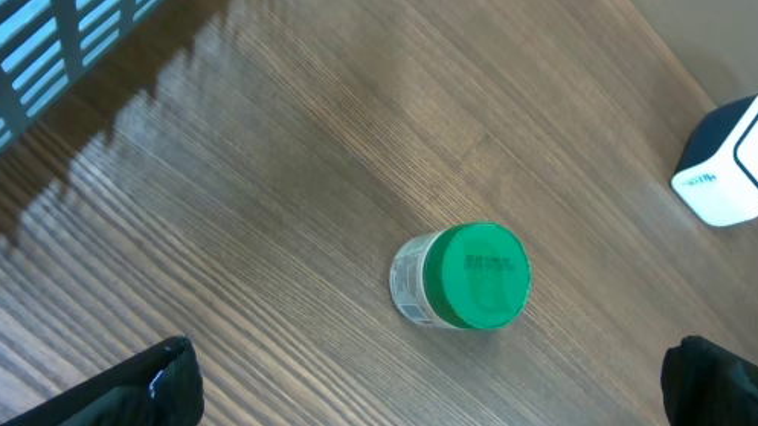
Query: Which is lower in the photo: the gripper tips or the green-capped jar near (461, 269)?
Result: the gripper tips
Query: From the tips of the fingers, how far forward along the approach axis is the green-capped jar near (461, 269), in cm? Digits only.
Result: 17.4
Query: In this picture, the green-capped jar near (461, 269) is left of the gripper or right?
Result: right
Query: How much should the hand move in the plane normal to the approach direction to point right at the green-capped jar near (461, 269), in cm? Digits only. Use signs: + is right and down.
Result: 1.3, 10.1
